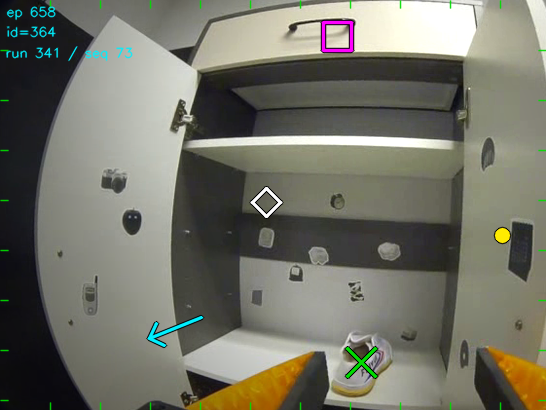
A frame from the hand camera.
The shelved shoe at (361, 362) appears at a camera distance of 434 mm.
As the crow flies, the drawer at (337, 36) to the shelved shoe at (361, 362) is 608 mm.
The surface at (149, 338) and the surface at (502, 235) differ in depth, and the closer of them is the surface at (502, 235).
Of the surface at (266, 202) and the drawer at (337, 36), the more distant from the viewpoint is the surface at (266, 202).
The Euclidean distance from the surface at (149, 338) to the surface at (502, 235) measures 528 mm.
